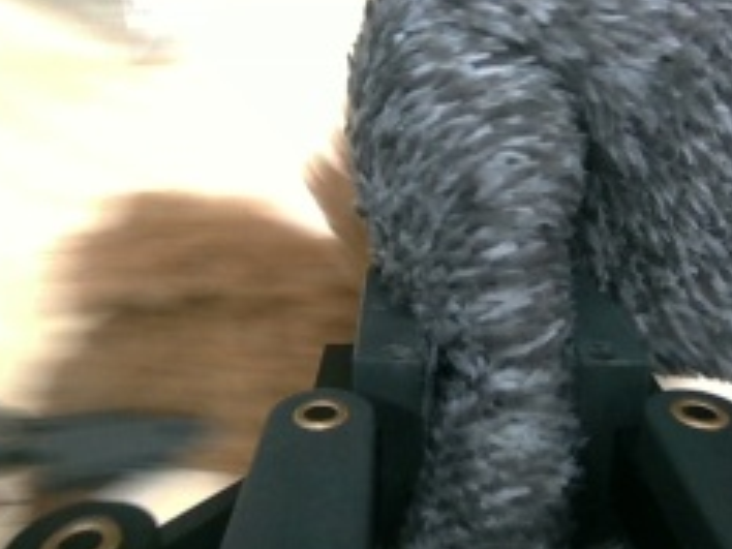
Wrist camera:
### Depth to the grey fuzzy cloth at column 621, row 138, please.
0.089 meters

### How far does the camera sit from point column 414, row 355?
0.079 meters

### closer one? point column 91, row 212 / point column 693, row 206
Point column 693, row 206

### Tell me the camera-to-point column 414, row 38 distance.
0.085 meters

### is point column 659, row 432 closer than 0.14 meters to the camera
Yes

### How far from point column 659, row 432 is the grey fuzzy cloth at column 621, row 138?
0.041 meters

